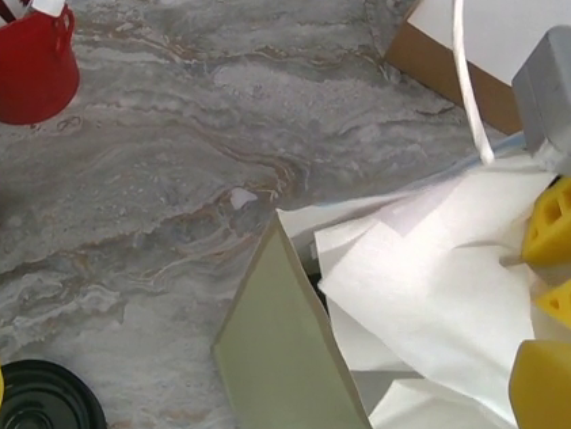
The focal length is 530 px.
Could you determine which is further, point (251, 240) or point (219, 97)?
point (219, 97)

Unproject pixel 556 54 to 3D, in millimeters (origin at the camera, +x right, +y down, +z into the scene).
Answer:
(78, -46, 154)

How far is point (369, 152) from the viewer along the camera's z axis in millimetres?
477

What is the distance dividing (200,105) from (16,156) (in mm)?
160

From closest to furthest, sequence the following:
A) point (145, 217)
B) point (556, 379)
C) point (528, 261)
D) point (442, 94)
point (556, 379) < point (528, 261) < point (145, 217) < point (442, 94)

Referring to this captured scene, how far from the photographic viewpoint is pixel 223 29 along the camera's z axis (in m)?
0.500

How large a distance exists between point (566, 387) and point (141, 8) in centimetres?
50.1

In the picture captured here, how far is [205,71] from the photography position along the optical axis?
480 millimetres

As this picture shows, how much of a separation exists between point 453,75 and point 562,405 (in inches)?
17.33

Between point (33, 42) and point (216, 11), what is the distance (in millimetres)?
202

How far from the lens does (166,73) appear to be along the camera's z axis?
471 mm

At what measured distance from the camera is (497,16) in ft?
1.669

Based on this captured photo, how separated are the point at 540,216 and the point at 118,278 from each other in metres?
0.290

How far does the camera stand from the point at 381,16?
53.7 centimetres

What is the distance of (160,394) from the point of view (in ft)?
1.237

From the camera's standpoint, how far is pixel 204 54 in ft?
1.593

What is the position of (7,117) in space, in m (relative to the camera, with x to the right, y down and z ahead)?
(-0.230, -0.080, 0.419)

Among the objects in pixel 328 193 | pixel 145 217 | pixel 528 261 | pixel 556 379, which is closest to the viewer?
pixel 556 379

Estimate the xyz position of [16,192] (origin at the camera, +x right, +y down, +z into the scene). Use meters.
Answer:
(-0.215, -0.018, 0.410)

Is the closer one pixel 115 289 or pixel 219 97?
pixel 115 289

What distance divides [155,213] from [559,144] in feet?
1.072

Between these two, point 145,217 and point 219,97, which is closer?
point 145,217

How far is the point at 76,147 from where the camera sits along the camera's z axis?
432mm
